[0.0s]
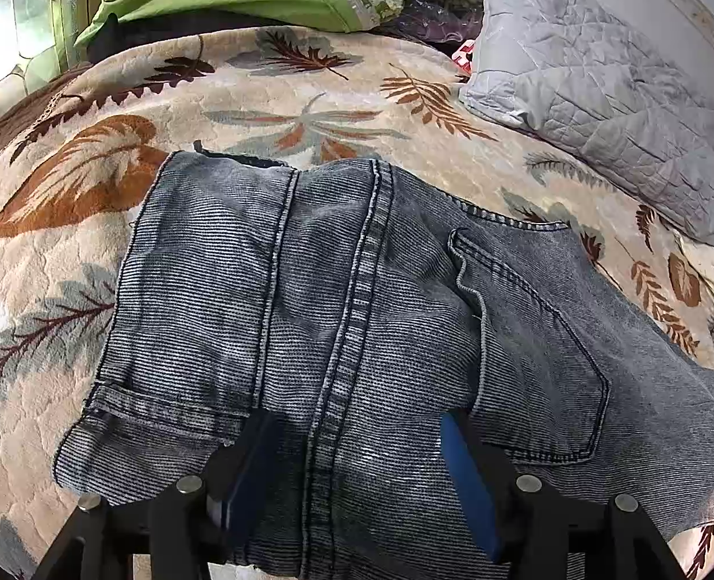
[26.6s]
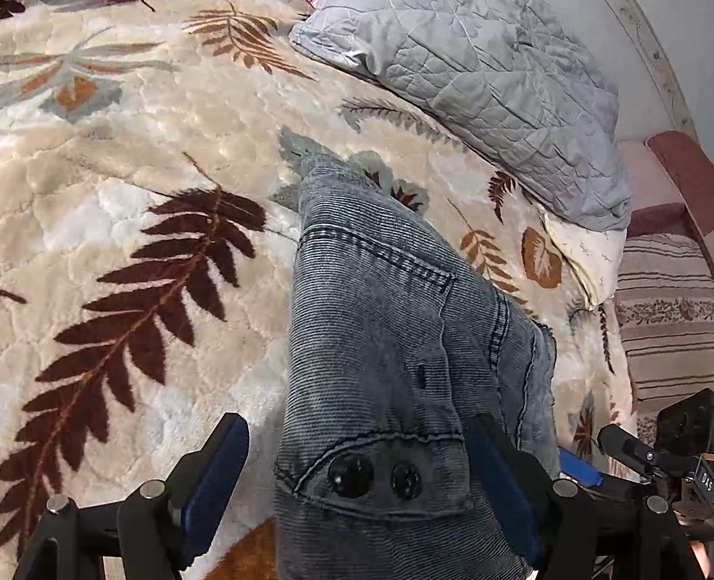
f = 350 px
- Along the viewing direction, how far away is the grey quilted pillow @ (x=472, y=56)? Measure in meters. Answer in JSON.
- {"estimate_m": 0.350}
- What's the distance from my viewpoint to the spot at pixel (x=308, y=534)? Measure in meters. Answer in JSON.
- {"estimate_m": 0.085}
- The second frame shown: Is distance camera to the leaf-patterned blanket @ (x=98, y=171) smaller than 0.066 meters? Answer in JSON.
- {"estimate": false}
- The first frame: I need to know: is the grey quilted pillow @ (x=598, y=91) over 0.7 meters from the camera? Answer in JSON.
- {"estimate": false}
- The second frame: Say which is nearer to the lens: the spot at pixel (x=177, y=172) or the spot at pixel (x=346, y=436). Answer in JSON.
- {"estimate": "spot at pixel (x=346, y=436)"}
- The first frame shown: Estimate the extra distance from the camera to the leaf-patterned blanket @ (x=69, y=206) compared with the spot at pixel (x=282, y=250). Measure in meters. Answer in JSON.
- {"estimate_m": 0.031}
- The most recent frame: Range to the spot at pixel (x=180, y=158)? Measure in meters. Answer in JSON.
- {"estimate_m": 0.170}
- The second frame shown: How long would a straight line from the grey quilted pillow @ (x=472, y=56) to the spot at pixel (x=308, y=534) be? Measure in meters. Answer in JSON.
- {"estimate_m": 0.476}
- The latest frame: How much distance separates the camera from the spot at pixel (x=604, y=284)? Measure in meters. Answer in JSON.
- {"estimate_m": 0.503}
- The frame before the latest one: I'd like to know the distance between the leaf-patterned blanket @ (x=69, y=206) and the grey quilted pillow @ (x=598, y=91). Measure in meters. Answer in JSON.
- {"estimate_m": 0.595}
